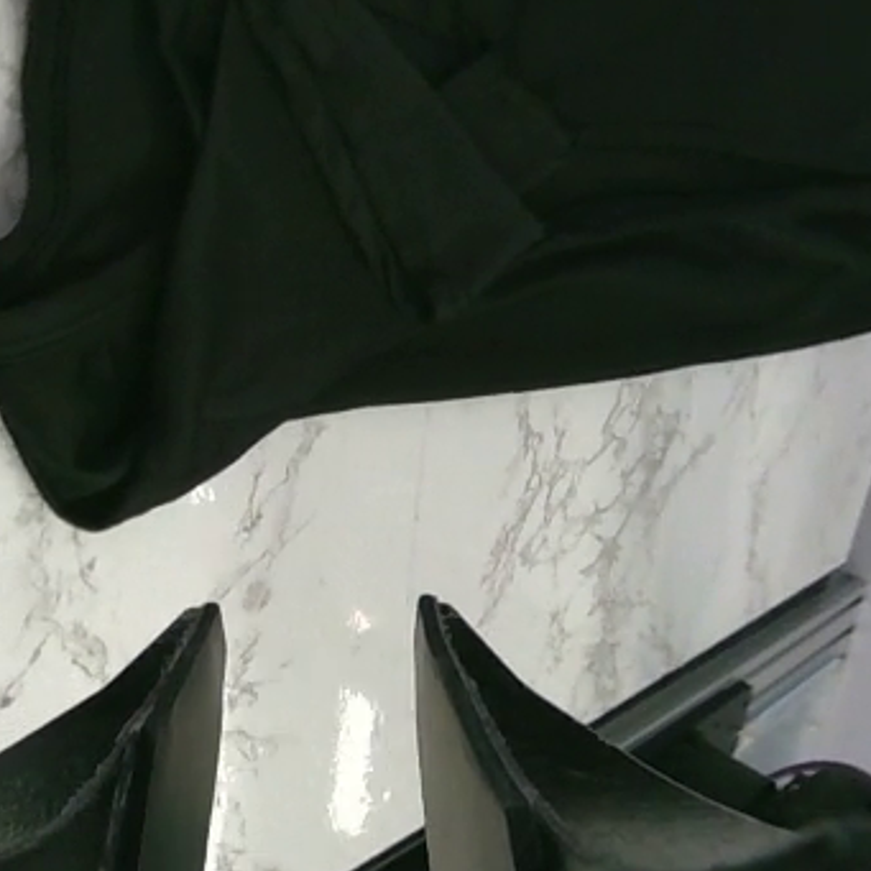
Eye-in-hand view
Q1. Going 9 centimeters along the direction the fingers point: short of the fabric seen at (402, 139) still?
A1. Yes.

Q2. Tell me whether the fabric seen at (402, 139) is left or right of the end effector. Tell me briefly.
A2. Hmm, right.

